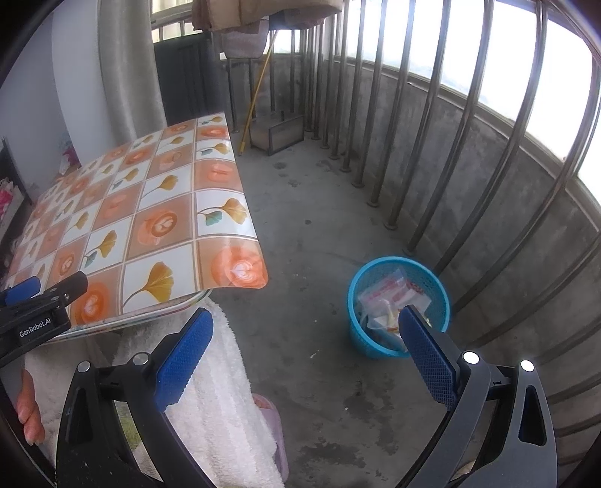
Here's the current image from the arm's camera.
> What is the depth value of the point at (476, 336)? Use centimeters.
I'd say 57.9 centimeters.
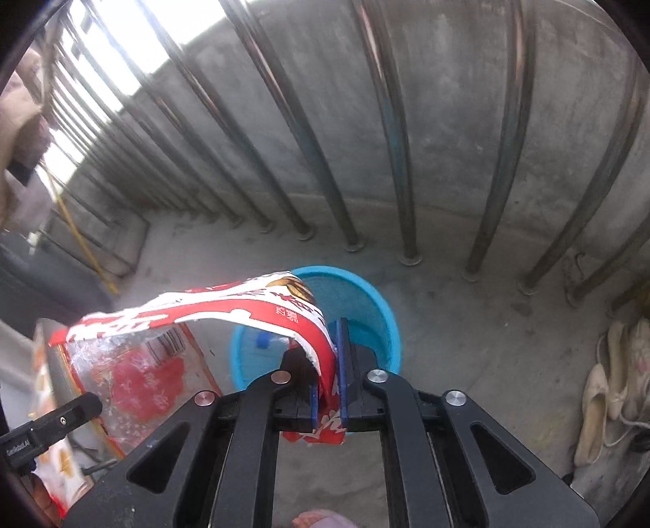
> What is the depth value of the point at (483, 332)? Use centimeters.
I'd say 42.8 centimeters.
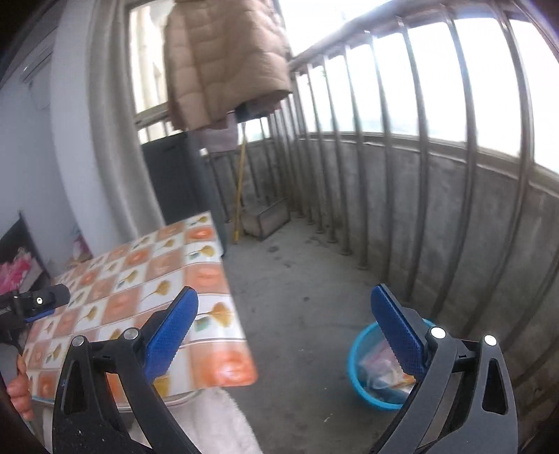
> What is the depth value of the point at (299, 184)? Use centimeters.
I'd say 146.2 centimeters.
